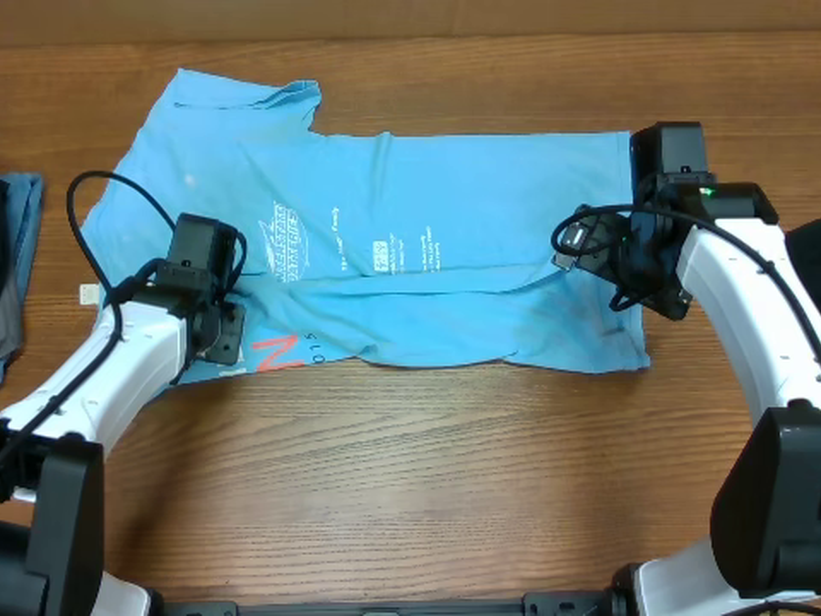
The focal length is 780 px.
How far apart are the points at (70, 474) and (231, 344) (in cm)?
38.9
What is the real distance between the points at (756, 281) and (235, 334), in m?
0.493
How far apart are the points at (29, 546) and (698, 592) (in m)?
0.467
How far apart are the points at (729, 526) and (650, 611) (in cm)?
20.6
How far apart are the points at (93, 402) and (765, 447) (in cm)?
40.3
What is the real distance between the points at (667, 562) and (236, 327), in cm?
45.9
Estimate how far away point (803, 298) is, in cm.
51.3
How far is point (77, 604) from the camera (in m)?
0.459
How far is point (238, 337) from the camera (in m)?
0.821
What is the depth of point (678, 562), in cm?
61.3
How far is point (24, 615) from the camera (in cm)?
43.8
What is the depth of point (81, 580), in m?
0.457
